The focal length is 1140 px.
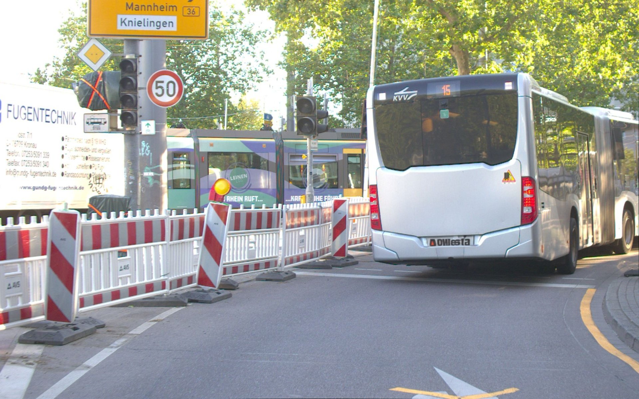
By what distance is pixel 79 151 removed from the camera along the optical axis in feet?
79.6

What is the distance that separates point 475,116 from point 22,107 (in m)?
10.2

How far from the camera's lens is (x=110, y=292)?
1174cm

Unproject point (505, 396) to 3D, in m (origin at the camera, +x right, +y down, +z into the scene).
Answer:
(1.37, 1.46, 8.32)

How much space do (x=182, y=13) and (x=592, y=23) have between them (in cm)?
1683

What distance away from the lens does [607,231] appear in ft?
73.0

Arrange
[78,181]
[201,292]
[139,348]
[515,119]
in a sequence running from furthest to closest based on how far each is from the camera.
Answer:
1. [78,181]
2. [515,119]
3. [201,292]
4. [139,348]

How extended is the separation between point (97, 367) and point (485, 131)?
8.32 metres

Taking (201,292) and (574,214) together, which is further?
(574,214)

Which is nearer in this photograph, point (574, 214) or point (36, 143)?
point (574, 214)

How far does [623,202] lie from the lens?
23410 millimetres

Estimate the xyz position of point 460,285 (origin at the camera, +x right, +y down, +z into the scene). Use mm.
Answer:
(2133, 1333, 16956)

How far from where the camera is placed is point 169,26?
18053 millimetres

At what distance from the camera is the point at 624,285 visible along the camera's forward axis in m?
16.8

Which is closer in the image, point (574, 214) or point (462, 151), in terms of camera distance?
point (462, 151)

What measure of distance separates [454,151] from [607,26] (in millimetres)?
16652

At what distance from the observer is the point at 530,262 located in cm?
1654

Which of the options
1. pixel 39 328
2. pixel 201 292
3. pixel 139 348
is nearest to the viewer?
pixel 139 348

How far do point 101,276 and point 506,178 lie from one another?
6.50 meters

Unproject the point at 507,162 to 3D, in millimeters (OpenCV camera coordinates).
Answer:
(2654, -457, 15957)

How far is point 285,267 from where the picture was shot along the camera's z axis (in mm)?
17394

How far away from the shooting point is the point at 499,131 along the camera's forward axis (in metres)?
16.0

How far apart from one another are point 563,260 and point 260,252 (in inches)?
179
